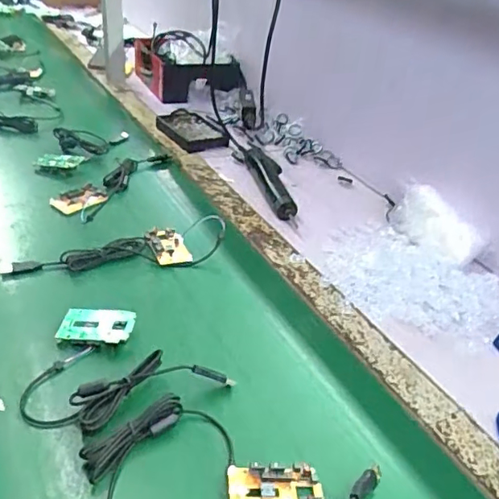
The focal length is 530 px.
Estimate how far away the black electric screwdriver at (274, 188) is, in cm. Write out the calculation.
Edges: (250, 146), (293, 218)
Physical size parallel to the image plane ≈ 14.0 cm
Apparent size = √((293 − 250)² + (218 − 146)²) = 84 px
Distance = focal length × physical size / apparent size = 530 × 14.0 / 84 = 88.3 cm
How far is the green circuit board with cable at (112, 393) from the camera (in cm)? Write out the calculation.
Edges: (28, 424), (201, 366)
Physical size parallel to the image plane ≈ 18.3 cm
Apparent size = √((201 − 28)² + (424 − 366)²) = 182 px
Distance = focal length × physical size / apparent size = 530 × 18.3 / 182 = 53.3 cm
